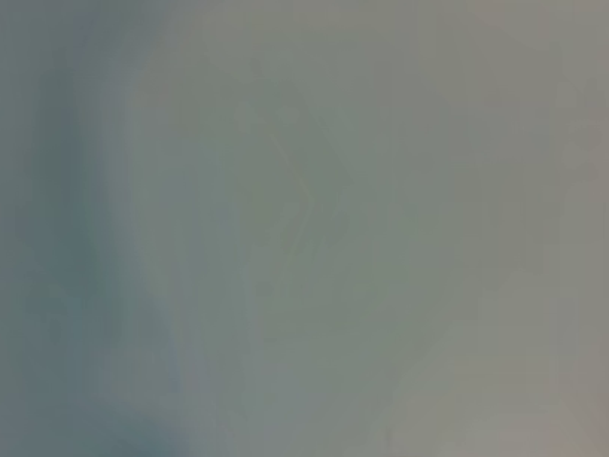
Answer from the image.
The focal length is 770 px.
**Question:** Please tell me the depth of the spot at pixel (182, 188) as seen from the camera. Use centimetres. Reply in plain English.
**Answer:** Its depth is about 26.0cm.

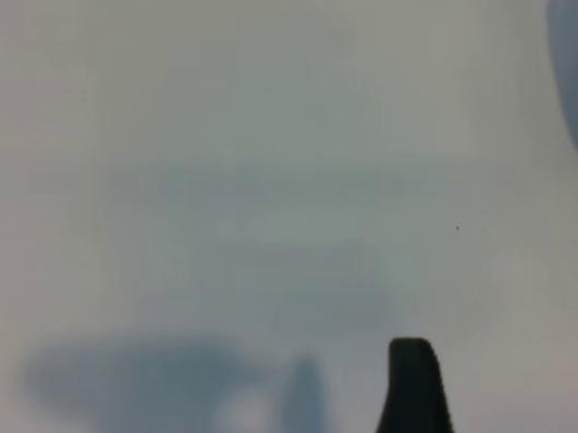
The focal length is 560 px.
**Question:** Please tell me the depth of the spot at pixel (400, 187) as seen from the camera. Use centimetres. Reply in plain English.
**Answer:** Its depth is about 29.6cm.

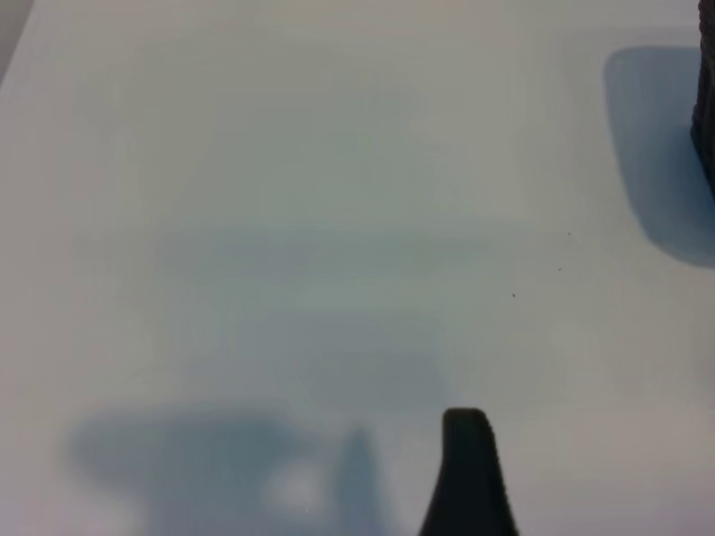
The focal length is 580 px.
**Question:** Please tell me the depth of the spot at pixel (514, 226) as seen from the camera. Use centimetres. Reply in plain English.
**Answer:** Its depth is about 30.9cm.

